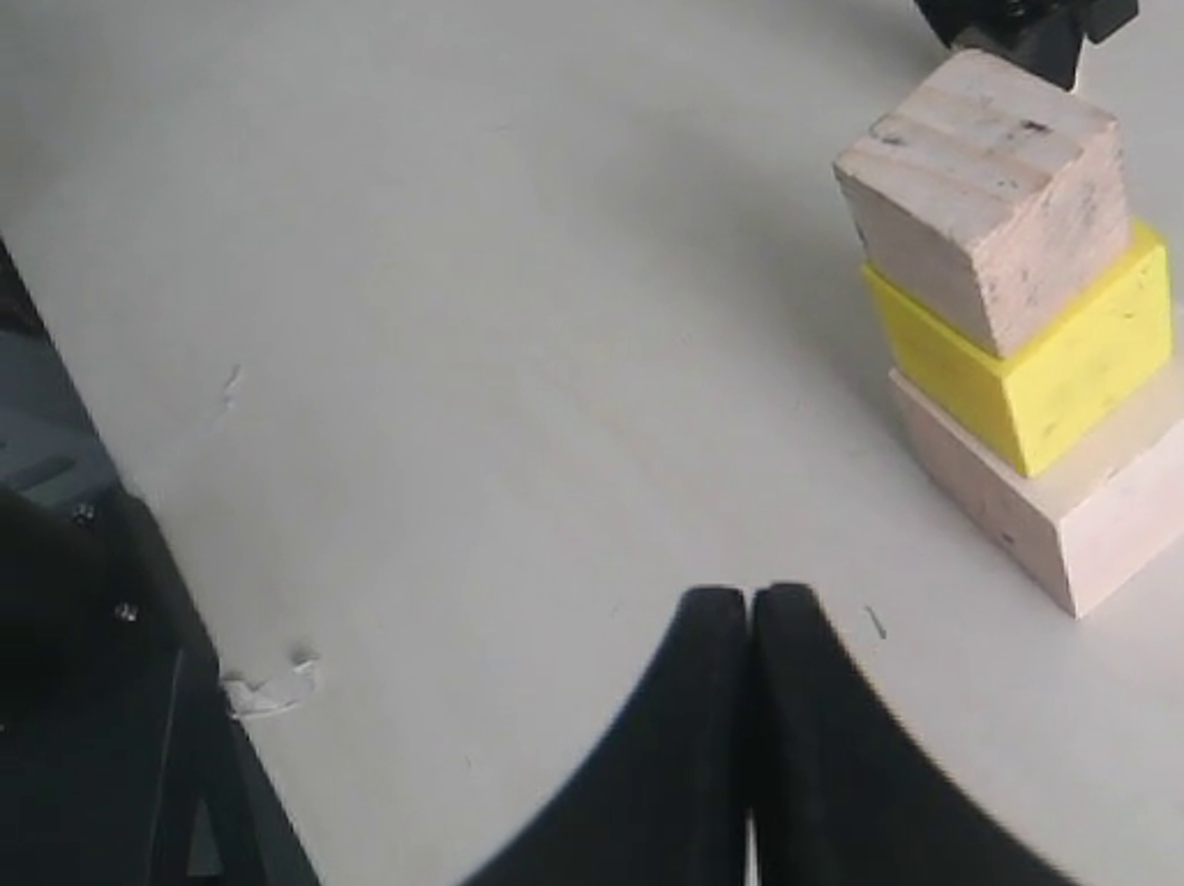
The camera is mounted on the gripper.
Operator: Compared to 10 centimeters, is the small wood cube at pixel x=986, y=197 wider? True or false?
Robot: false
Operator: need distance the yellow cube at pixel x=1028, y=404 to the small wood cube at pixel x=986, y=197
Robot: around 7.1 centimeters
